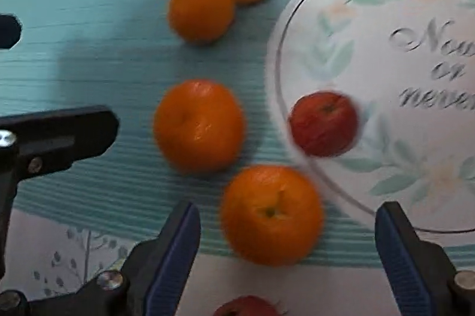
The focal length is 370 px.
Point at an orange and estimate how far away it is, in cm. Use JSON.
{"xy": [270, 216], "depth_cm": 13.9}
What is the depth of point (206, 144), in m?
0.160
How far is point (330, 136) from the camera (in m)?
0.166
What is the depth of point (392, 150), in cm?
18.5
